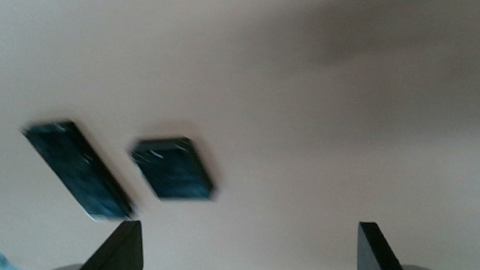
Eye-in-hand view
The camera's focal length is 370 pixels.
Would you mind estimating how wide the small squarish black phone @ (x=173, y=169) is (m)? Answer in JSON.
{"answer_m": 0.073}
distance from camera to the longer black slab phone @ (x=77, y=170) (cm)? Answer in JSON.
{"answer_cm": 42.9}
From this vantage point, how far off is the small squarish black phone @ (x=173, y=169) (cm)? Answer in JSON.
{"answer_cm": 38.2}
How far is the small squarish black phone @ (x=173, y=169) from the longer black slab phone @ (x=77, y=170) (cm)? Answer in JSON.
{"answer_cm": 13.5}
